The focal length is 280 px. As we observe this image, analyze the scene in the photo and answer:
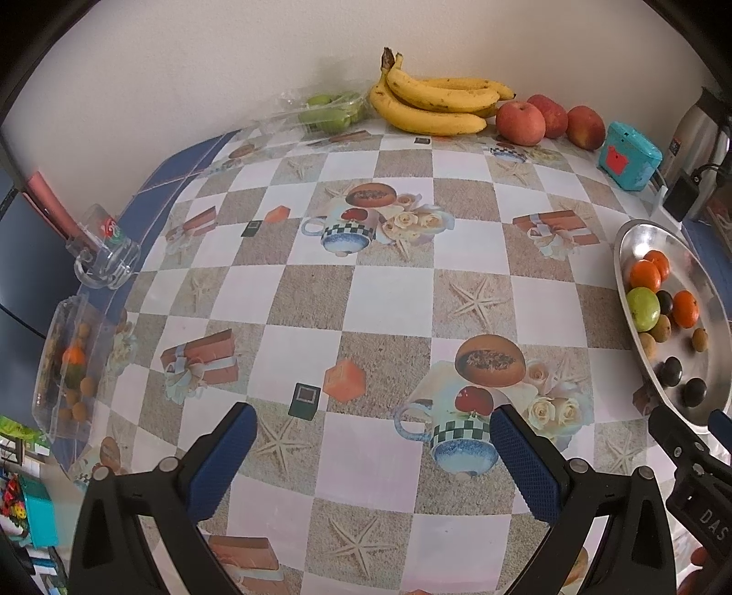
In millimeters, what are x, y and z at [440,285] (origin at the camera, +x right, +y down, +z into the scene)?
(55, -29, 217)

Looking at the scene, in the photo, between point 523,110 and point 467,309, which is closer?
point 467,309

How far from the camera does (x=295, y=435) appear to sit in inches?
7.05

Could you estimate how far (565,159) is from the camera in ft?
0.911

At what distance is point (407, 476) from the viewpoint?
0.159m

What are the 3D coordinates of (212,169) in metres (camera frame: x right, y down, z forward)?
(-0.270, -0.261, 0.371)

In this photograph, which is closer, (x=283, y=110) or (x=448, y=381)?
(x=448, y=381)

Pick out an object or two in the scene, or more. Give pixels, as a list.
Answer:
- clear glass mug [105,252]
- plate [641,238]

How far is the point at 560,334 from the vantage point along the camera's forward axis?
0.185 m

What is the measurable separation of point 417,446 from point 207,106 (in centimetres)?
70.1

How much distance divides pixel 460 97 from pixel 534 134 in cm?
11.1

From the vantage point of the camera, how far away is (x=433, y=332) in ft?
0.659

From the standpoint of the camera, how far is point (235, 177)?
33.0 cm

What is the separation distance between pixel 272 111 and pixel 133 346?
0.431 m

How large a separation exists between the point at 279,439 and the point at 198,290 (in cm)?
17.9

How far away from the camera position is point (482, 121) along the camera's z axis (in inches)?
11.45

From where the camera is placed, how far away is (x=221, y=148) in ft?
1.354
